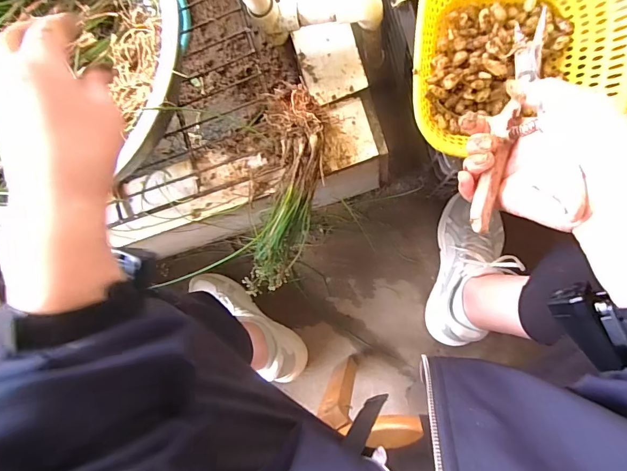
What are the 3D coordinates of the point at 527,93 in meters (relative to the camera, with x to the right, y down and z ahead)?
(0.157, -0.104, 0.286)

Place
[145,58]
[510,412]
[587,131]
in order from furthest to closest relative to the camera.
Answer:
[145,58], [587,131], [510,412]

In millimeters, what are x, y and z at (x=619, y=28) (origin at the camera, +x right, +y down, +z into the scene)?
(285, -193, 364)

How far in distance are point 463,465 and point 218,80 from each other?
2.098ft

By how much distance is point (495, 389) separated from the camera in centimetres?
26.4

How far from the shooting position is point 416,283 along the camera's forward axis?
735 mm

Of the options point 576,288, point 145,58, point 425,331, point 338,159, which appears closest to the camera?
point 576,288

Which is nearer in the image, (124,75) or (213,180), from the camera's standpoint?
(124,75)

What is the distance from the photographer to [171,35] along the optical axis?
0.387 meters

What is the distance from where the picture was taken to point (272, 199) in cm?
52.2

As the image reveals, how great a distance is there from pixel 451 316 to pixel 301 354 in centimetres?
28.7

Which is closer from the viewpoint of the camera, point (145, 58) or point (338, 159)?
point (145, 58)

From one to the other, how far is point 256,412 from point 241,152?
31.4cm

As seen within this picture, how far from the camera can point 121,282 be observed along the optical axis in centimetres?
25.8

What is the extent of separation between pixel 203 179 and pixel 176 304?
175 millimetres

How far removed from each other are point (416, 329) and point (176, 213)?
0.482 m

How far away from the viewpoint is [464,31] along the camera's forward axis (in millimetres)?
417

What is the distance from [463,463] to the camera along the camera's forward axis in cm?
21.8

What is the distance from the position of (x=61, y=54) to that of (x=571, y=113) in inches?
13.47

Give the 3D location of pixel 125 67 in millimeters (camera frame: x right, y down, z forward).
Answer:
(-208, -186, 426)

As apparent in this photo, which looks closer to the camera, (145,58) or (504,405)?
(504,405)

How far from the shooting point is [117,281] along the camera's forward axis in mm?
254

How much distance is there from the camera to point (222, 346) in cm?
42.9
